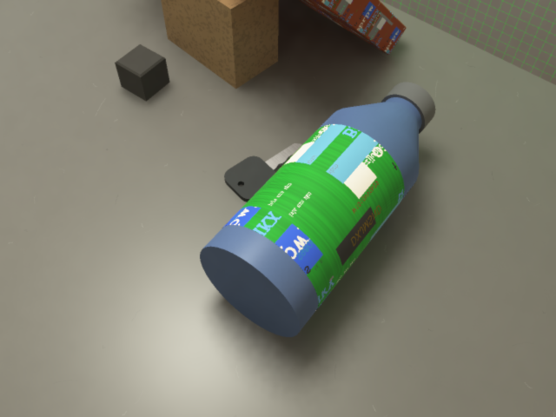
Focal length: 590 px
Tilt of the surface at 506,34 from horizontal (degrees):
90
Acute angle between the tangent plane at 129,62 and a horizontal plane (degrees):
1
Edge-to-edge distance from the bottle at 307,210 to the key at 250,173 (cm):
1.9
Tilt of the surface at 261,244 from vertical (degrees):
90
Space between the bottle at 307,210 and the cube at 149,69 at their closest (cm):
12.3
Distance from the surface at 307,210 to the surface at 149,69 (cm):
17.3
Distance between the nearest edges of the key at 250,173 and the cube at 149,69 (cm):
8.4
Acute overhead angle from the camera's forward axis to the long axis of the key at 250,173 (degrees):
49
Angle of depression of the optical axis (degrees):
55
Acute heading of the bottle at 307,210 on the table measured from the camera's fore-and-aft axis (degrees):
36
